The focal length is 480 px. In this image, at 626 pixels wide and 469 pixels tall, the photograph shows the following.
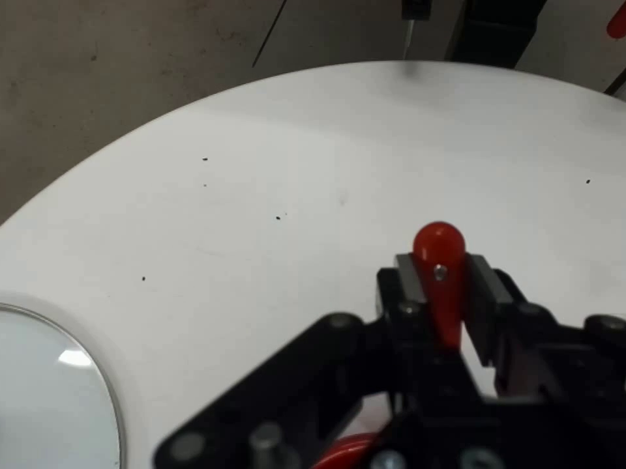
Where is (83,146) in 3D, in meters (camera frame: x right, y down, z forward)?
(-0.570, -0.221, 1.246)

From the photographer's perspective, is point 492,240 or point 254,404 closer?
point 254,404

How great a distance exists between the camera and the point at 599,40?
118.9 centimetres

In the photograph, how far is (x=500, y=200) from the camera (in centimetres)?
38.4

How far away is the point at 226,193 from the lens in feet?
1.335

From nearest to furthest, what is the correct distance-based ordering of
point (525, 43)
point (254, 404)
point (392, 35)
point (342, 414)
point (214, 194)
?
point (254, 404)
point (342, 414)
point (214, 194)
point (525, 43)
point (392, 35)

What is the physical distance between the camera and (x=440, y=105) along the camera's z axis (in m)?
0.406

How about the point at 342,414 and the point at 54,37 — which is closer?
the point at 342,414

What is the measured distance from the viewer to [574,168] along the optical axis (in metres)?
0.384

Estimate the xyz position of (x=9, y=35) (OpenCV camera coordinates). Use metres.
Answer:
(-0.800, -0.528, 1.335)

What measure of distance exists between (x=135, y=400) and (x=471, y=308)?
1.012 ft

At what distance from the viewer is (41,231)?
1.357 feet

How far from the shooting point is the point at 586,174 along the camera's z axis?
1.253 feet

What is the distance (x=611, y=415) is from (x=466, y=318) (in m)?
0.077

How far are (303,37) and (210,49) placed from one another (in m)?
0.245

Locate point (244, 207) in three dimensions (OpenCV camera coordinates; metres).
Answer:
(-0.056, -0.023, 0.403)

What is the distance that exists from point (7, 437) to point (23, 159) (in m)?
1.060

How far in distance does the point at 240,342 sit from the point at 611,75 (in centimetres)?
123.7

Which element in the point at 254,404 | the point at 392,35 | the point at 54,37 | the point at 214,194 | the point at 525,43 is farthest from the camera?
the point at 54,37

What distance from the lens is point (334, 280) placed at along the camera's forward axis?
0.383 m

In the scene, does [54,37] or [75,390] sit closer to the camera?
[75,390]

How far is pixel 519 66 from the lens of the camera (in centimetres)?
119.6

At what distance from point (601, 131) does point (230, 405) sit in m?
0.411
